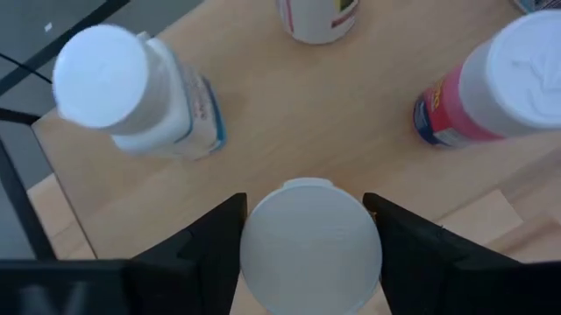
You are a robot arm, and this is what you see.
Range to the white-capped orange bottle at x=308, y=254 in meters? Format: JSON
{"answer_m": 0.085}
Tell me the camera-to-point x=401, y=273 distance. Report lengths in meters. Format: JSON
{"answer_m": 0.078}
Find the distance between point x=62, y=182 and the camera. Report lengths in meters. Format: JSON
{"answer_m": 0.193}
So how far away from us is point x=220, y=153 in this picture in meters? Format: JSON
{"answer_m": 0.182}
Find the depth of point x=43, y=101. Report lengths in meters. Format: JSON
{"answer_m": 1.313}
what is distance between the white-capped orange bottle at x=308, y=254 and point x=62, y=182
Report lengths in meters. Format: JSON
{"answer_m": 0.193}
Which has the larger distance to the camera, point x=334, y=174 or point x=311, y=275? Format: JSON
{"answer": "point x=334, y=174"}
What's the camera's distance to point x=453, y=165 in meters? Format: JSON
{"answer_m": 0.161}
